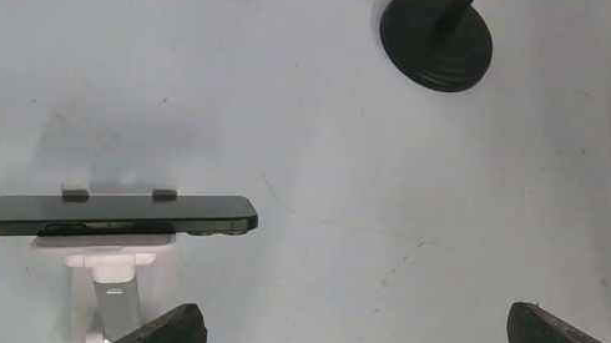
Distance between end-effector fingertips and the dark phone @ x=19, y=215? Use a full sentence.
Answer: The dark phone @ x=19, y=215 sits 20.8 cm from the gripper's fingertips.
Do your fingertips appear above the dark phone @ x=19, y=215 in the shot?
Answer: No.
